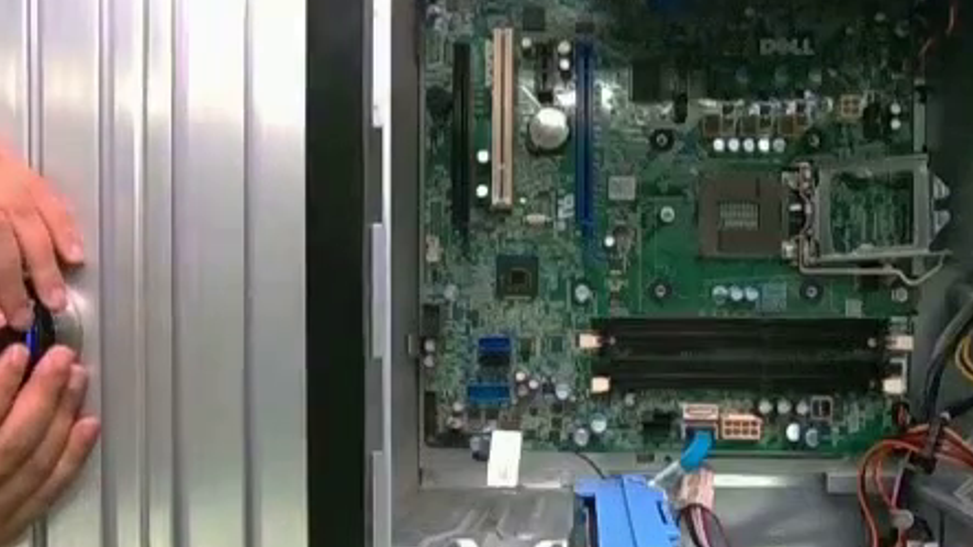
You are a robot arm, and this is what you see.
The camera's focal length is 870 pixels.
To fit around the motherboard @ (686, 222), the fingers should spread 252 mm.
